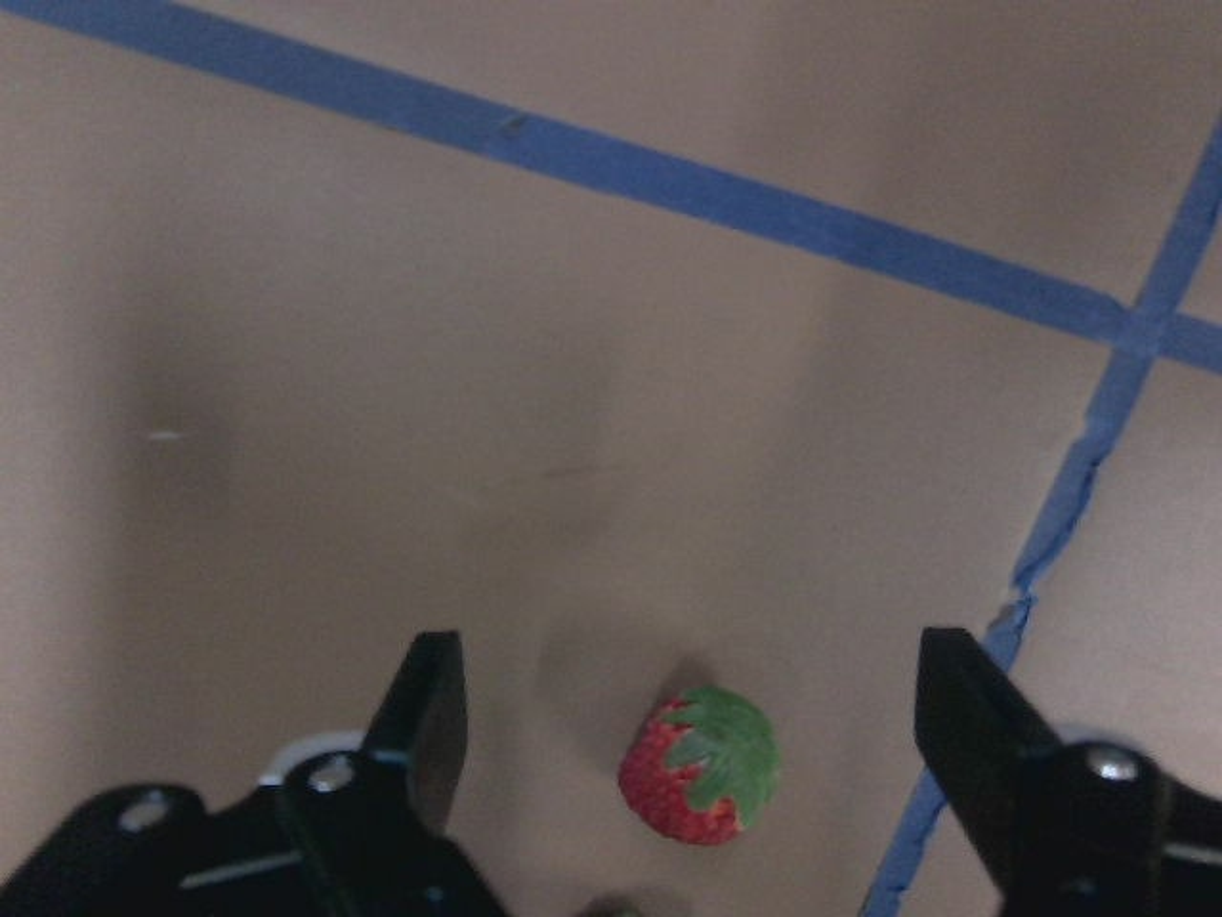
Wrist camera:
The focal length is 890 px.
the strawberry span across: 30 millimetres.
